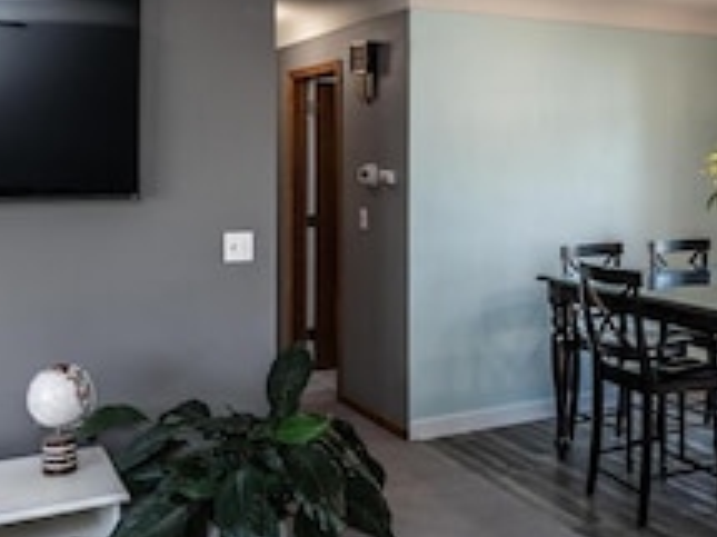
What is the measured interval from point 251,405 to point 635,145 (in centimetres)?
292

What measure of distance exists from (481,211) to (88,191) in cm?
228

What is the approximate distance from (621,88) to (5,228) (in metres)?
3.54

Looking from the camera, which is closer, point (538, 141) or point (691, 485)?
point (691, 485)

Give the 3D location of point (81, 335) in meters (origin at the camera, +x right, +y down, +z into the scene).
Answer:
(-0.99, 0.23, 3.35)

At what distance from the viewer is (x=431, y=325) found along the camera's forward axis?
480 cm

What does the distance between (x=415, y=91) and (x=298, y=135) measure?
1.59 meters

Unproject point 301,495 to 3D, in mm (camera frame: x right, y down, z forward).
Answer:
(-167, 693, 2861)

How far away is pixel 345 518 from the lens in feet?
9.69

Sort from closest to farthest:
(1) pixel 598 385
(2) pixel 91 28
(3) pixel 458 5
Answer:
(2) pixel 91 28 < (1) pixel 598 385 < (3) pixel 458 5

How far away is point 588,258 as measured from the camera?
487 cm

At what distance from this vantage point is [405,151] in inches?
184

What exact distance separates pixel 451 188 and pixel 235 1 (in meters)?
1.70

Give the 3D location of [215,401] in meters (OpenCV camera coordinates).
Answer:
(-0.55, 0.51, 3.59)

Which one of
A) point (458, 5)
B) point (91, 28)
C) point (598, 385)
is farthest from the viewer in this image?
point (458, 5)

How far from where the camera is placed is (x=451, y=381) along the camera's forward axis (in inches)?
193

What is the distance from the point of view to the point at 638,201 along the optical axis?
17.5ft

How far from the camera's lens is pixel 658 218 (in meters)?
5.41

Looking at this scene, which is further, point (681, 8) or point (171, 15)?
point (681, 8)

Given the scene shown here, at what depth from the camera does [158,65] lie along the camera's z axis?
3.39 metres

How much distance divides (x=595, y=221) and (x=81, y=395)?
10.6 feet

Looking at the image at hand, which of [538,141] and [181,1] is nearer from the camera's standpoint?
[181,1]

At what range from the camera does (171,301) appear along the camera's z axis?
3.50 metres
